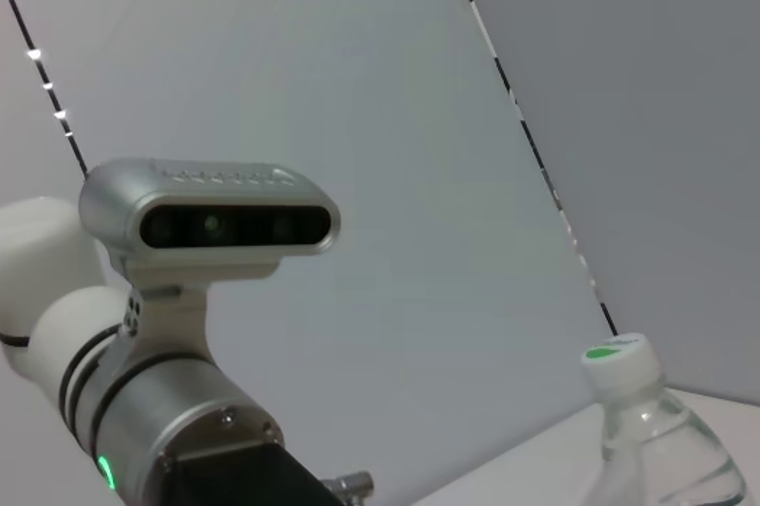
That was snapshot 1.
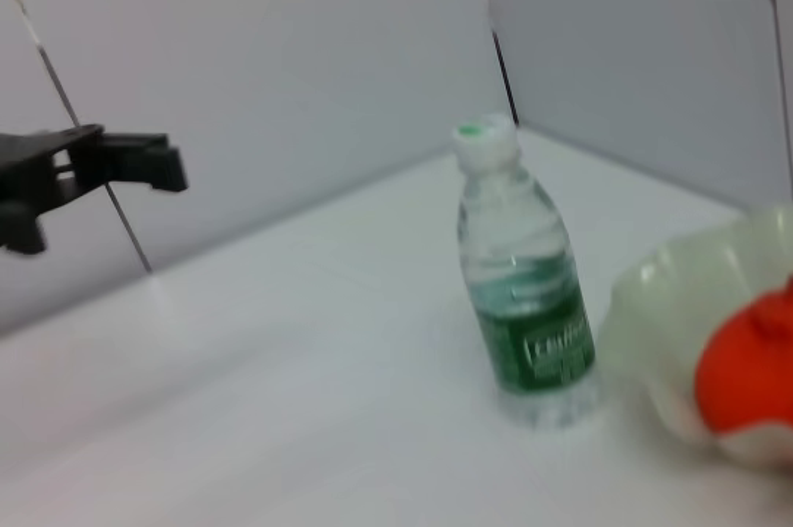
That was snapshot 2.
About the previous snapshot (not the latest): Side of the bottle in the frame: right.
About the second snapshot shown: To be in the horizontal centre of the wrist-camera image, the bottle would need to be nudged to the left.
